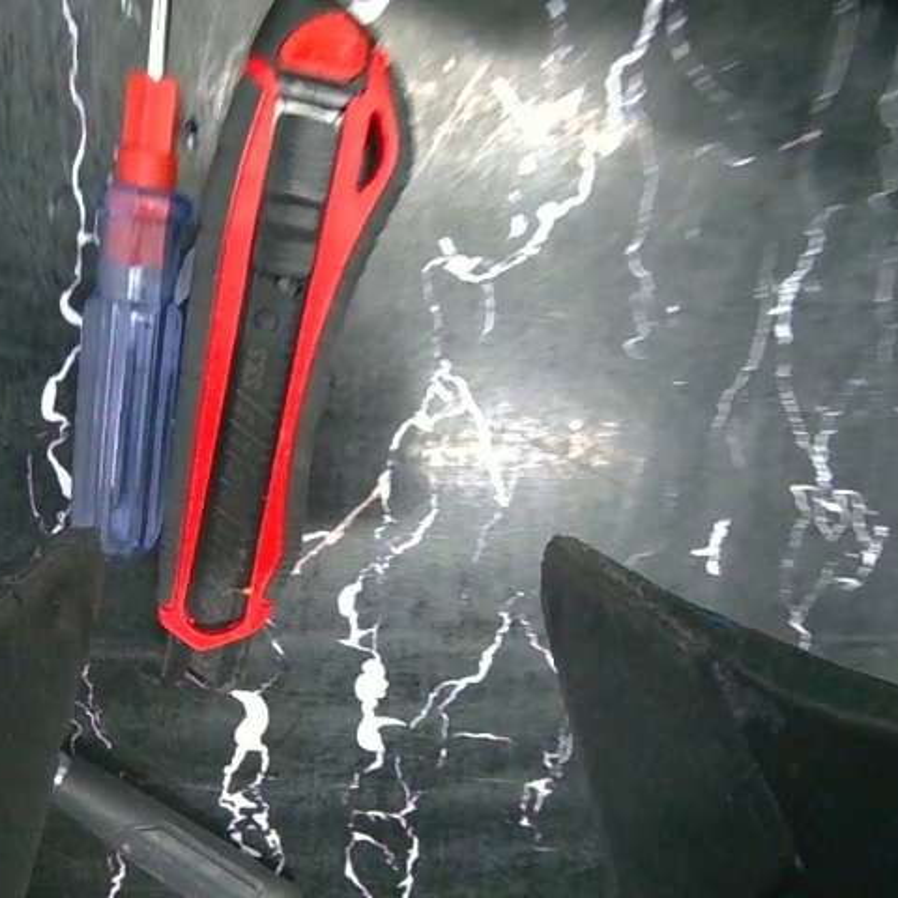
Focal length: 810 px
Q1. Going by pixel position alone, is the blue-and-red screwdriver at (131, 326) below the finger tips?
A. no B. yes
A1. A.

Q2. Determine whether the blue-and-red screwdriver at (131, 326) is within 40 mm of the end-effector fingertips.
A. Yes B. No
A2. B.

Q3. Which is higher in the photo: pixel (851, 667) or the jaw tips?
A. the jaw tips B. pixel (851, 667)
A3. A.

